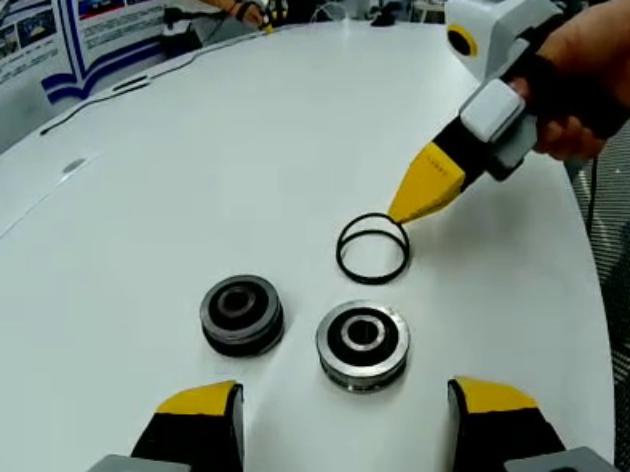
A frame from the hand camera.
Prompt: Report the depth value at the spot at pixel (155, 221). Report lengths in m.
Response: 0.265m.

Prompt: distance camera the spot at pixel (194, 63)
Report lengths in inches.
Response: 35.2in.

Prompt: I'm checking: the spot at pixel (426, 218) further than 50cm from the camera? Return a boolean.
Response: False

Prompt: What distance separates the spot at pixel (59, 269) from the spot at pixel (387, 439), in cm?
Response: 27.8cm.

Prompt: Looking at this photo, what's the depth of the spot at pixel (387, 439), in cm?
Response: 12.4cm.

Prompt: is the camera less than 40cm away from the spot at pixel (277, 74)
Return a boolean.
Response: False

